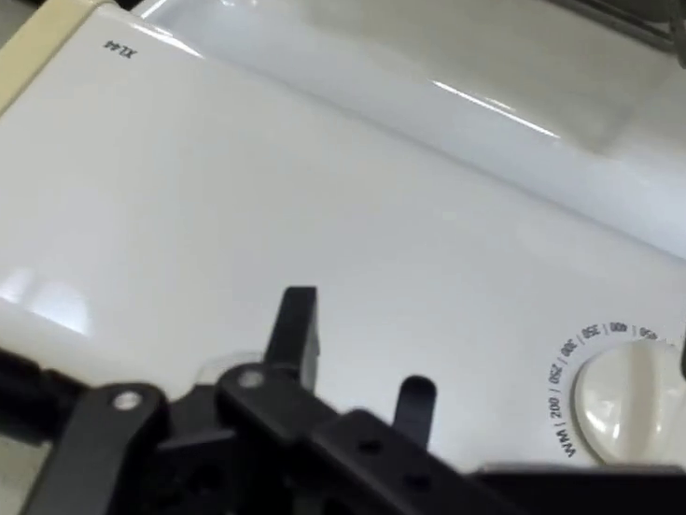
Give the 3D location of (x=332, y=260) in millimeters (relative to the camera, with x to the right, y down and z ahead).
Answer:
(-4, 1, 272)

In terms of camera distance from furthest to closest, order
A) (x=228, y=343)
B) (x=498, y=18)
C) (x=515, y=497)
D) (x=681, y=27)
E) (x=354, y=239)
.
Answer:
(x=498, y=18)
(x=681, y=27)
(x=354, y=239)
(x=228, y=343)
(x=515, y=497)

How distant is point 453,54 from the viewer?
41.0cm

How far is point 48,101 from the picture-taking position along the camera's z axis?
281mm

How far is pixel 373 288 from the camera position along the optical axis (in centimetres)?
26.9

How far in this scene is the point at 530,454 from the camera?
0.248 m

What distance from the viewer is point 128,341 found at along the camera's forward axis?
0.246 meters

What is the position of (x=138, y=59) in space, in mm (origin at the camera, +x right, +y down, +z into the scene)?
(-88, -86, 300)

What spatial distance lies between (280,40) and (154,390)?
34.0cm

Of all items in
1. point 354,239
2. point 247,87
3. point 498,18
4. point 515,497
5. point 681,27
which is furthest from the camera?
point 498,18

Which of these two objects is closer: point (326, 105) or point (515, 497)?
point (515, 497)

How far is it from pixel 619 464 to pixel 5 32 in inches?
27.46

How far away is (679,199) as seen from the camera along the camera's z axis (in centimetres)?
41.0

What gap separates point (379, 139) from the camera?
30.2 cm

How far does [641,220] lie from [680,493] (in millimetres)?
350

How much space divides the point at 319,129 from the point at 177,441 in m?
0.208

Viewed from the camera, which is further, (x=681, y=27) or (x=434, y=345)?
(x=681, y=27)

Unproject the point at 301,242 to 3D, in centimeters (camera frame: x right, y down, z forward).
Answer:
(-1.7, -0.6, 27.3)

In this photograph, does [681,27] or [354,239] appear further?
[681,27]

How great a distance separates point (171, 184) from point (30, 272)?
6.1cm

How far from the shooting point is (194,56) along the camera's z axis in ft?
1.006

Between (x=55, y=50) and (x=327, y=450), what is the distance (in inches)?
10.30

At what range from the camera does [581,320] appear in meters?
0.275
